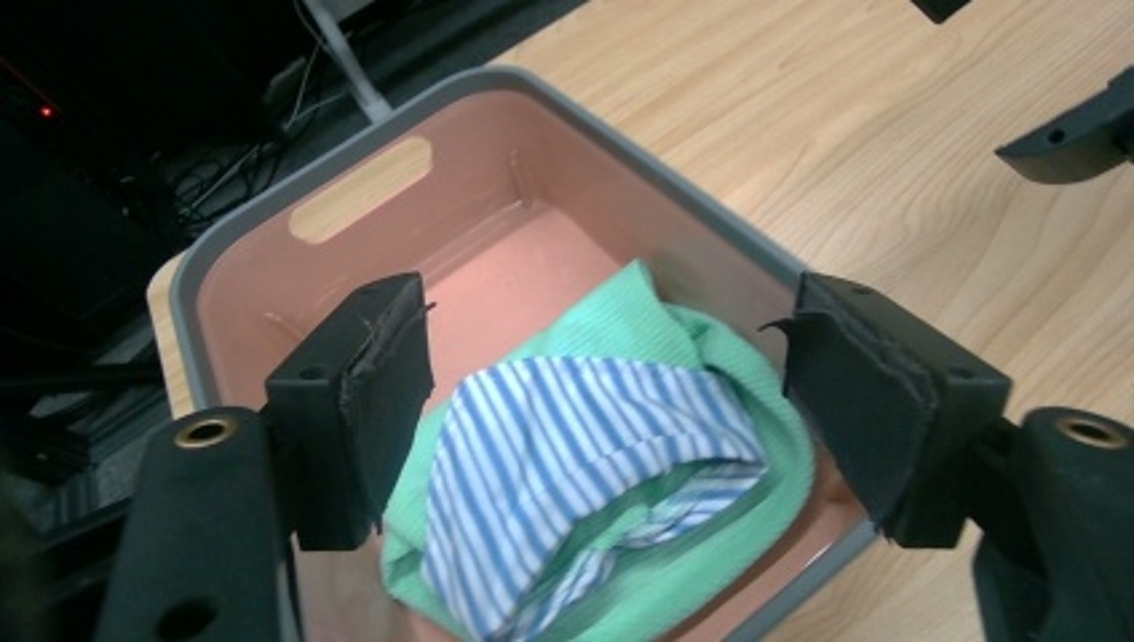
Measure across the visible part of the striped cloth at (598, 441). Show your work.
True span ≈ 13.7 cm
Opposite edges: (424, 559), (705, 369)
Span in the image = √((705 - 424)² + (559 - 369)²) = 339 px
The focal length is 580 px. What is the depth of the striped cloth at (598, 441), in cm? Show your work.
Depth = focal length × true span / span in the image = 580 × 13.7 / 339 = 23.4 cm
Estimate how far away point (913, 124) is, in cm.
32.0
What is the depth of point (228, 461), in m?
0.063
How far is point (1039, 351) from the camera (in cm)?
23.9
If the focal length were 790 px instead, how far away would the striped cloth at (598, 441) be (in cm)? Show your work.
Depth = focal length × true span / span in the image = 790 × 13.7 / 339 = 31.9 cm
